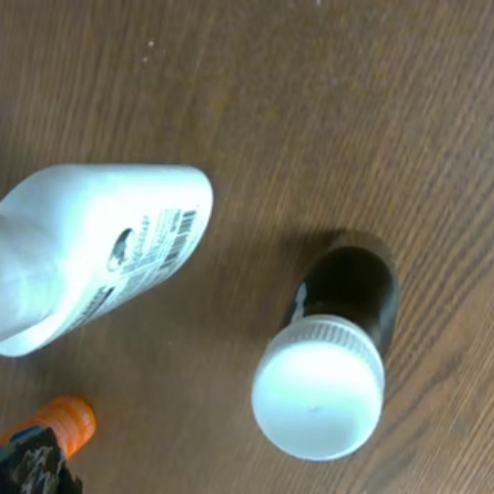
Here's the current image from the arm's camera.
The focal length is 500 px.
If your eyes travel down the frame, which of the white spray bottle at [29, 273] or the white cap at [329, 367] is the final one they meet?

The white cap

With the origin at the white cap at [329, 367] and x increasing to the left in the image, is the white spray bottle at [29, 273]'s x coordinate negative or positive?

Positive

Imagine arms parked at each side of the frame. Which arm, right or left, would need to stretch more to reach the white cap at [329, 367]?

Left

